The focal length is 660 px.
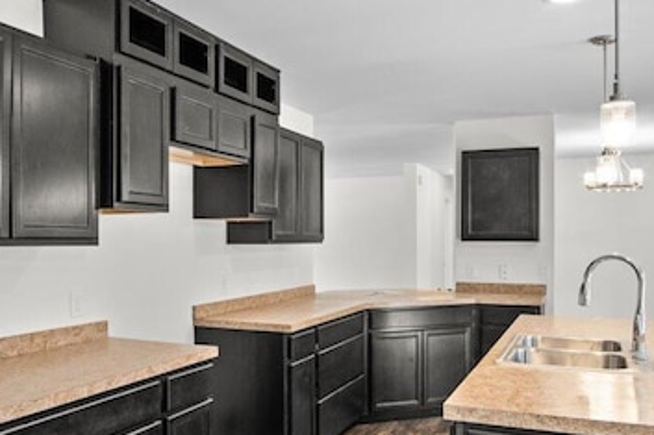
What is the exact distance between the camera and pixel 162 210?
2933mm

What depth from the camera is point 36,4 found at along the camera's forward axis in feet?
8.88

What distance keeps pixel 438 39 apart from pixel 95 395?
7.97 feet

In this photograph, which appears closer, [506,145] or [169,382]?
[169,382]

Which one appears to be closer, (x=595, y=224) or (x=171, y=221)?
(x=171, y=221)

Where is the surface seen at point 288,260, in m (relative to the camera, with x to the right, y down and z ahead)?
(-0.30, 0.32, 4.99)

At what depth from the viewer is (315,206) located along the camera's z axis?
15.7 feet

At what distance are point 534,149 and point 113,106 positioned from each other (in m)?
3.73

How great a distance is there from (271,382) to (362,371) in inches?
49.6

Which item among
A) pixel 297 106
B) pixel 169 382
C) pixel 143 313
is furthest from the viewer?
pixel 297 106

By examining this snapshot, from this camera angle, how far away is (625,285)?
812cm

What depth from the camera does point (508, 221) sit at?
5437 mm

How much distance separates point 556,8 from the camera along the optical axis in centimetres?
304

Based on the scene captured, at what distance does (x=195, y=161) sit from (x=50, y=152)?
1269 mm

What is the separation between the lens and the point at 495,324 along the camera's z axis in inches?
206

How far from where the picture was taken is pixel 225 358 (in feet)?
12.2

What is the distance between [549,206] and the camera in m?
5.53

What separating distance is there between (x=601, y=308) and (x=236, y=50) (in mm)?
6281

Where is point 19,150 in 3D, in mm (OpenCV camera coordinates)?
(-1092, -236, 2276)

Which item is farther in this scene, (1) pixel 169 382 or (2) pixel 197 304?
(2) pixel 197 304

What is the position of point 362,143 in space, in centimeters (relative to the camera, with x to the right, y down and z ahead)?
(35, -76, 684)

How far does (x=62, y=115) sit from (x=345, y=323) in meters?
2.52

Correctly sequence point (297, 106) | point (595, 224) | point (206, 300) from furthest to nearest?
1. point (595, 224)
2. point (297, 106)
3. point (206, 300)
